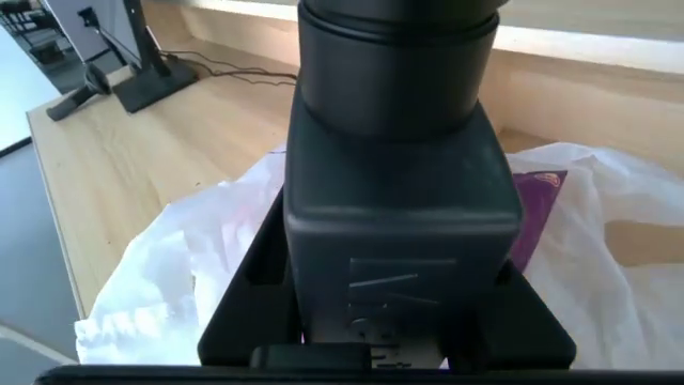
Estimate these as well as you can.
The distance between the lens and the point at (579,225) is 9.3 in.
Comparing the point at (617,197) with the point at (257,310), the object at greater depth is the point at (617,197).
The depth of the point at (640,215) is 8.7 in.
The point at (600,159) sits 9.0 in from the camera.
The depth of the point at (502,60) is 14.4 in.
